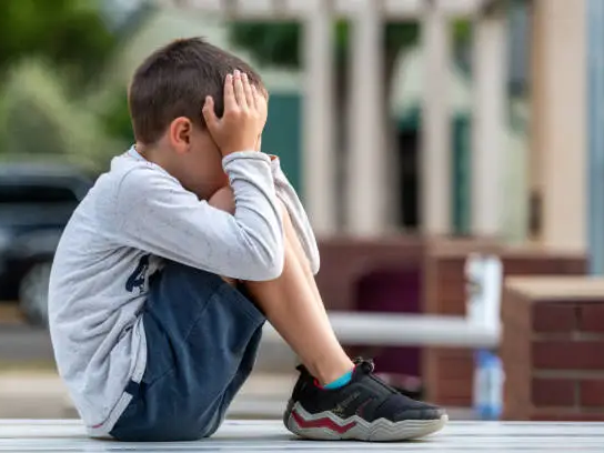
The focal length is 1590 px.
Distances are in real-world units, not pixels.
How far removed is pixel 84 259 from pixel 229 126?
0.38 m

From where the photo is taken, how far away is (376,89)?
1096 centimetres

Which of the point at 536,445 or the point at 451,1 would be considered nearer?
the point at 536,445

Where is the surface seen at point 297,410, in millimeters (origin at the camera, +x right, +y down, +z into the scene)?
(-10, 357, 3082)

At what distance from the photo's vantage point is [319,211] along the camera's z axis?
11.3 m

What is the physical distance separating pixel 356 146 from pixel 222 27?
2275 centimetres

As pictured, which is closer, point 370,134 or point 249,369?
point 249,369

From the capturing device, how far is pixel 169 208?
2.92m

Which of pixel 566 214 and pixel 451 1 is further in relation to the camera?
pixel 451 1

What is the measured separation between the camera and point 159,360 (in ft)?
9.62

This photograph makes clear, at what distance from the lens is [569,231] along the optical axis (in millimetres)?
7647

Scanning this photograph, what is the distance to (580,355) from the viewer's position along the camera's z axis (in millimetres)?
3738

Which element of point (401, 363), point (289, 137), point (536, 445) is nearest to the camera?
point (536, 445)

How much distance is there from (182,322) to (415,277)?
662 cm

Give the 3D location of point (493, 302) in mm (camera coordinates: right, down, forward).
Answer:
(880, 349, 7293)

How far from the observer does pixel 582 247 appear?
7.60 m

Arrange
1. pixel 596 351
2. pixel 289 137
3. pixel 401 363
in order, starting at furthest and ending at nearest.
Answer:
pixel 289 137 → pixel 401 363 → pixel 596 351

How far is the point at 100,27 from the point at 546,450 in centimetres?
4158

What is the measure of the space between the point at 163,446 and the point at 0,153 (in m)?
33.3

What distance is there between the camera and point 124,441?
3.01 meters

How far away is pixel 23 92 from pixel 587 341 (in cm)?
3270

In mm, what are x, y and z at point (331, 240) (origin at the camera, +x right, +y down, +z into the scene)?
(204, 96, 10991)

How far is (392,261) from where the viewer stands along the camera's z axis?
10.6 m
